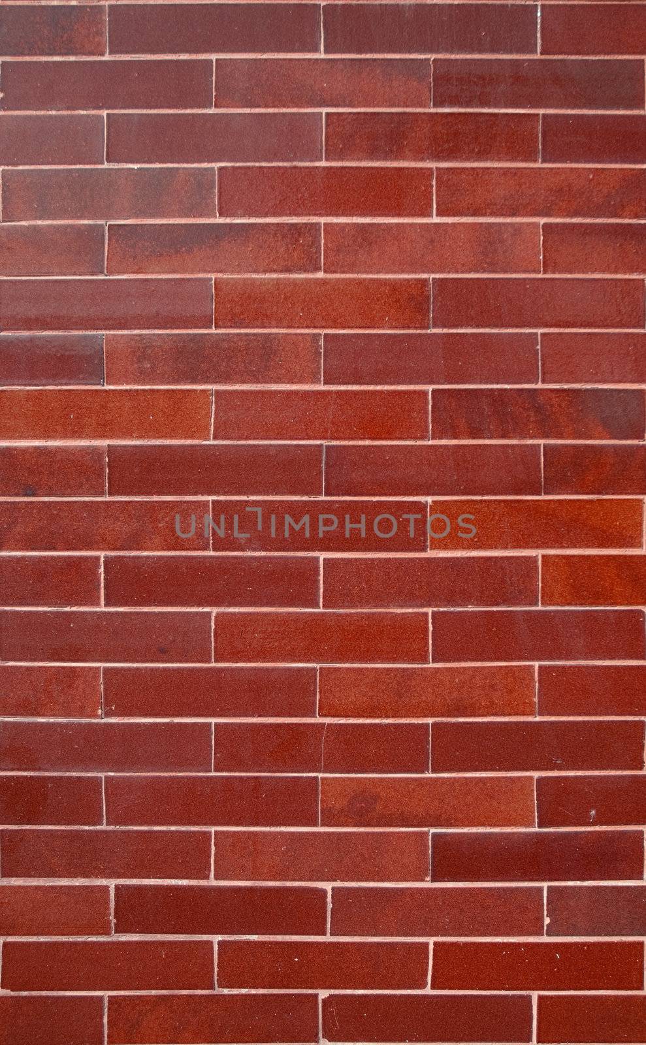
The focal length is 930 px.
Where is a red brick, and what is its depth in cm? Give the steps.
Location: (321, 526)
Endpoints: (214, 522), (424, 526)
Apparent size = √((424 - 214)² + (526 - 522)²) = 210 px
Actual size ≈ 21.5 cm
Depth = focal length × actual size / apparent size = 930 × 21.5 / 210 = 95.2 cm
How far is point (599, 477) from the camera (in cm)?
95.0
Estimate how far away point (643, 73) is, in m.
0.94
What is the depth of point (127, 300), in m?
0.95
